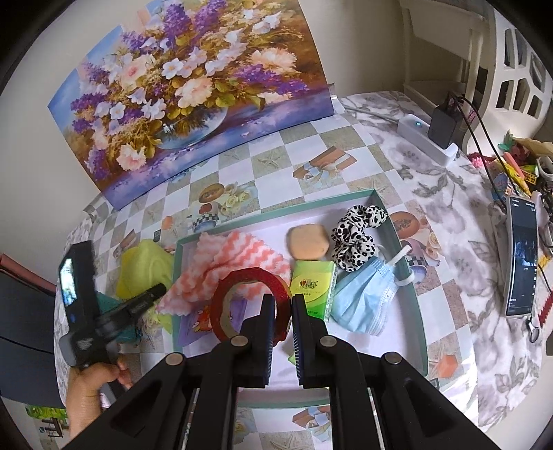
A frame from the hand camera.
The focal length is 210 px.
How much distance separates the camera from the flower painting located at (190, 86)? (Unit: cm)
29 cm

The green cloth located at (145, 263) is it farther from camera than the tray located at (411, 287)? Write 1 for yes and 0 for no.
1

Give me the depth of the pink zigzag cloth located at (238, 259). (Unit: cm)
25 cm

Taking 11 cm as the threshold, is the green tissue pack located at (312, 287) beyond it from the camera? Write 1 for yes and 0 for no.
1

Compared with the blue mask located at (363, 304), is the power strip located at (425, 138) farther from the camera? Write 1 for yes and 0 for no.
1

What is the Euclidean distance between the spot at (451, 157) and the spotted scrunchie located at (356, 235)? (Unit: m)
0.25 m

